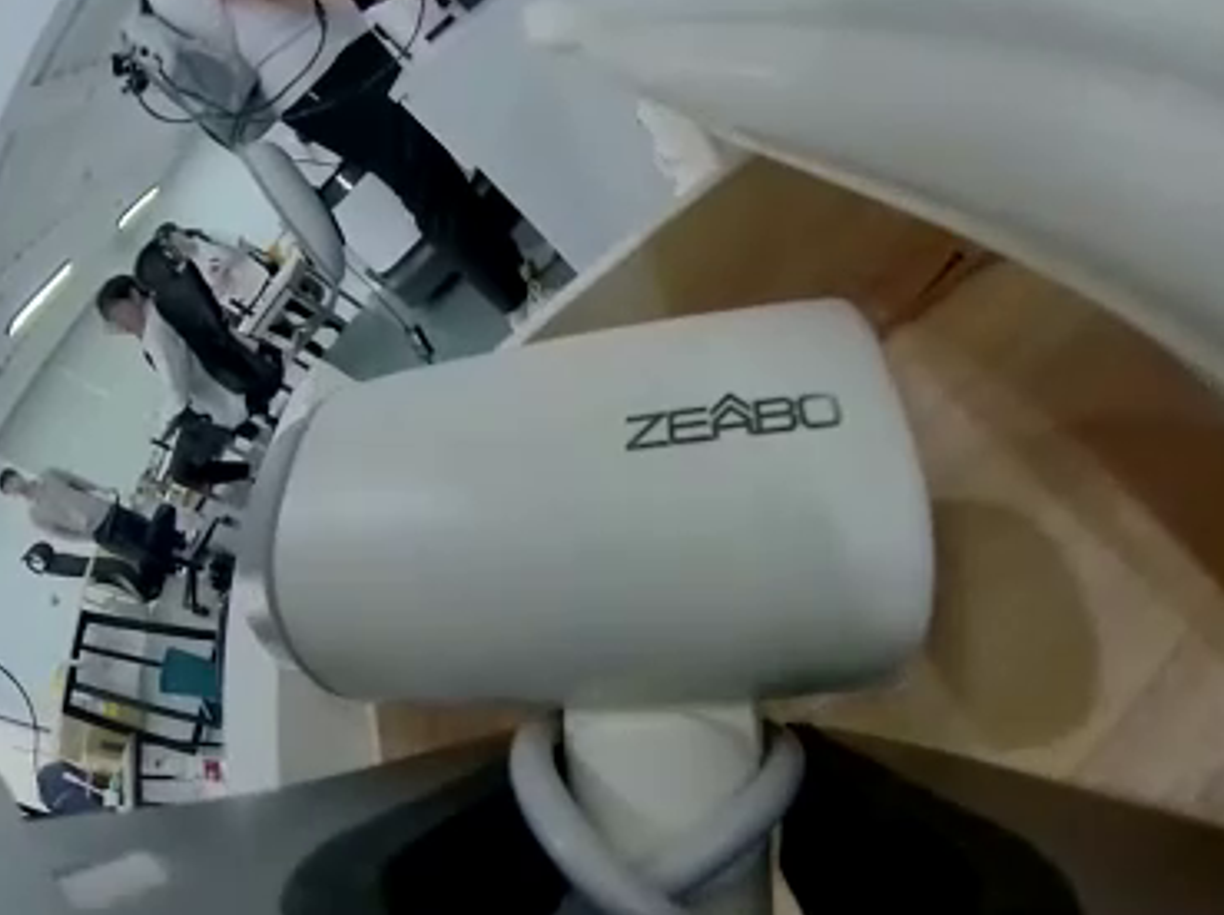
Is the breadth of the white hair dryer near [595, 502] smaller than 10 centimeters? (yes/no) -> yes
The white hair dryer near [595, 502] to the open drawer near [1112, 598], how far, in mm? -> Approximately 136 millimeters.
